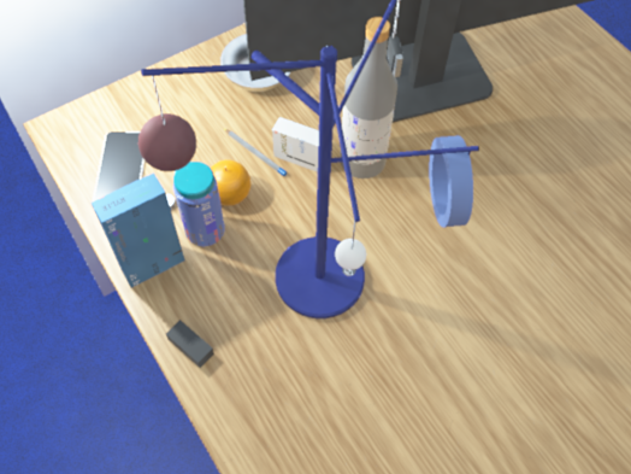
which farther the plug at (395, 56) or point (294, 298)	Point (294, 298).
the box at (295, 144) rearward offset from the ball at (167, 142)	50 cm.
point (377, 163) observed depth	121 cm.
